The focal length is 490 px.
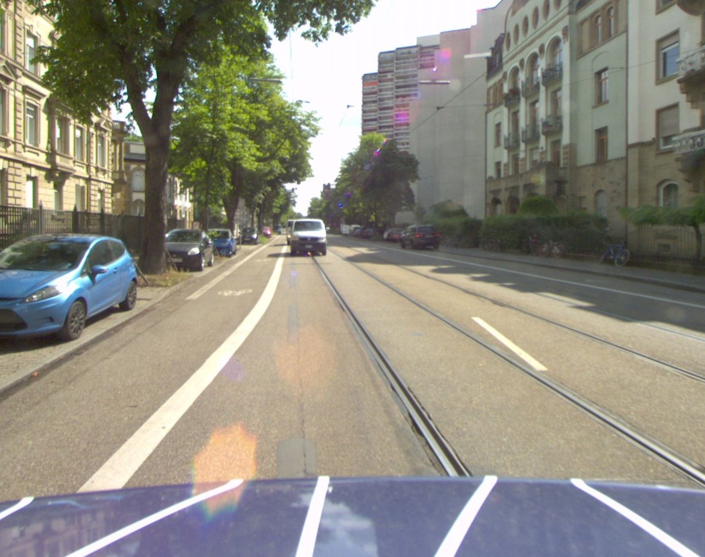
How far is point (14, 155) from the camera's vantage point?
2294cm

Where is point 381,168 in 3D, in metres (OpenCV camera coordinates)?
(3.37, -13.31, 58.50)

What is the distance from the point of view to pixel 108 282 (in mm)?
8117

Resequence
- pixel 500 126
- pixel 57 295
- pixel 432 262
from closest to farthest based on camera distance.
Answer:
1. pixel 57 295
2. pixel 432 262
3. pixel 500 126

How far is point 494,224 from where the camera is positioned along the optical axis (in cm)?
2980

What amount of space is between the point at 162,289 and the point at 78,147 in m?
24.9

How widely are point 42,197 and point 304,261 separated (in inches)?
620

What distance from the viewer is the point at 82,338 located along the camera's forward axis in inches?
300

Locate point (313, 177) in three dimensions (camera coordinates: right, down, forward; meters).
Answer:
(-4.59, -11.84, 56.17)

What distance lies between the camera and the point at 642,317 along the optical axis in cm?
946

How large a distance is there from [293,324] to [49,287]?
3.65m

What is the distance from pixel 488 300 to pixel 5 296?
8990mm

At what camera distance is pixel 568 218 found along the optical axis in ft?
87.8

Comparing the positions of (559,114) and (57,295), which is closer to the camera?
(57,295)

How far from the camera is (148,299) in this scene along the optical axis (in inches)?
436

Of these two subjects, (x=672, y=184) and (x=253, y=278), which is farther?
(x=672, y=184)

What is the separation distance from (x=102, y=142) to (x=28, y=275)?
105ft

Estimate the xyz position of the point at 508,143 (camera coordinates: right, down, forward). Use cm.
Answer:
(1275, -1118, 4057)

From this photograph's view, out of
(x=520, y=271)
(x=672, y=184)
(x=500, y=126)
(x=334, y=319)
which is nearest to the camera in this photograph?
(x=334, y=319)

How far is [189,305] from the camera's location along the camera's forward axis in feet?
35.6

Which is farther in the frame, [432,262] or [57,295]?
[432,262]

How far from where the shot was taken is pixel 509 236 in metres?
28.1

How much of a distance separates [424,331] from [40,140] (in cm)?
2666
